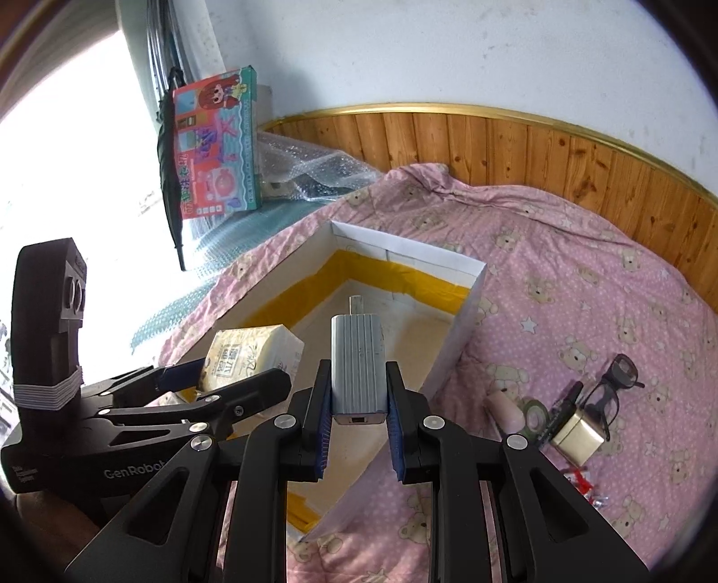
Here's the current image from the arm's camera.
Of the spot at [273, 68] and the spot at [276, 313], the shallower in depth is the spot at [276, 313].
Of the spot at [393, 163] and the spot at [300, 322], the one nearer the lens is the spot at [300, 322].
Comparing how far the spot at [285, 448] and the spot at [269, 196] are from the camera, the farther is the spot at [269, 196].
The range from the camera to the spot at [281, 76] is 27.2 inches.
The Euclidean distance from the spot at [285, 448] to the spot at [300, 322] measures 13.3 inches.
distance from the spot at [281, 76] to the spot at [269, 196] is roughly 17.3 inches
